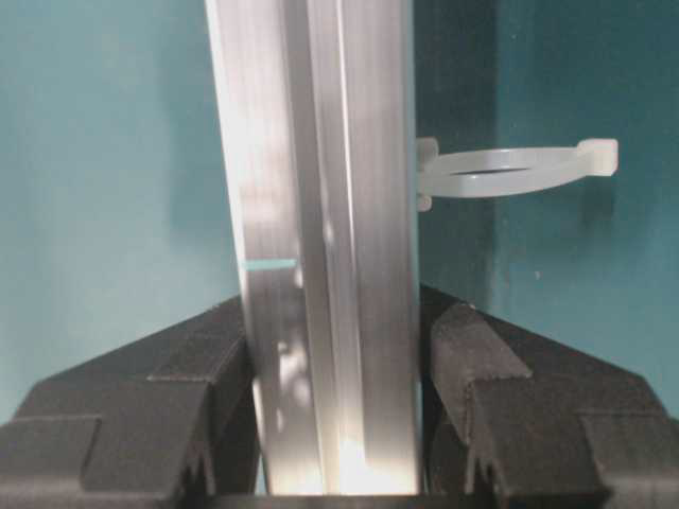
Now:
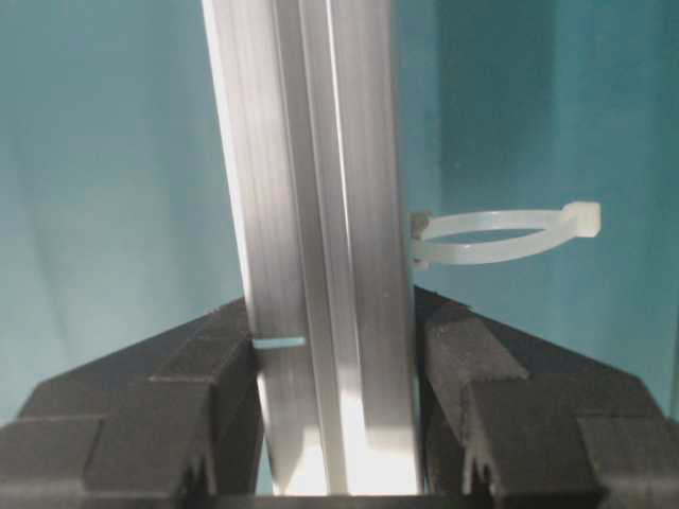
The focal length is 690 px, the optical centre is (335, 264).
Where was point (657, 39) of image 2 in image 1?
out of view
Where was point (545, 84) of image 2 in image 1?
out of view
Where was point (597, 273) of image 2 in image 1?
out of view
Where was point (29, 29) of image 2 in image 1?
out of view
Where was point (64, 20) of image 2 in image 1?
out of view
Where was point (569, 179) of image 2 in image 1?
out of view
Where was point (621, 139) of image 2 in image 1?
out of view
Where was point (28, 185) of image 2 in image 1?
out of view
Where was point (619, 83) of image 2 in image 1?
out of view
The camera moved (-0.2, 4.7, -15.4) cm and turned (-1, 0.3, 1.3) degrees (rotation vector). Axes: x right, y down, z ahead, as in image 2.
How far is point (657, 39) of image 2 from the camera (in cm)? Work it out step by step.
Match in image 1: out of view, so can't triangulate
Depth: about 32.0 cm
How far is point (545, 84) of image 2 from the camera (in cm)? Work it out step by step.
Match in image 1: out of view, so can't triangulate
Depth: about 32.9 cm
